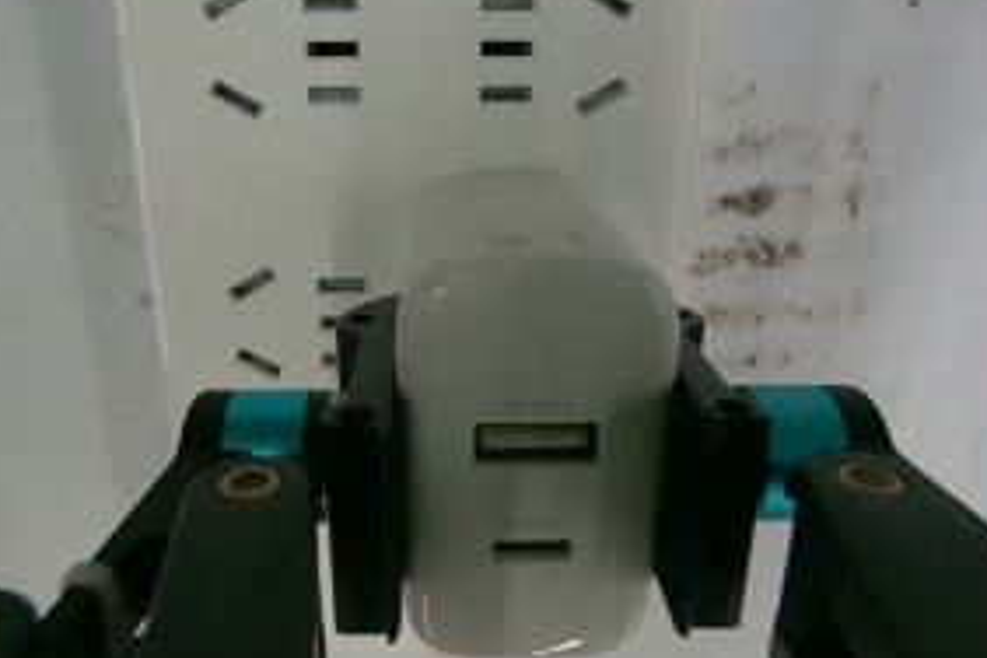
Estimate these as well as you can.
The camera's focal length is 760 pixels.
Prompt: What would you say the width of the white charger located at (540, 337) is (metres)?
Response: I'd say 0.028 metres.

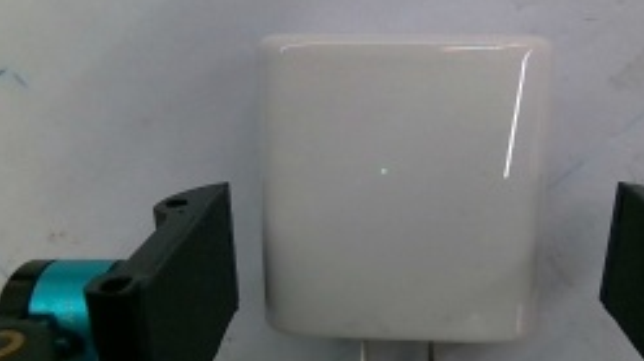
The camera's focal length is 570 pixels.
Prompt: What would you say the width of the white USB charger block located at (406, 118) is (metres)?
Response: I'd say 0.046 metres.

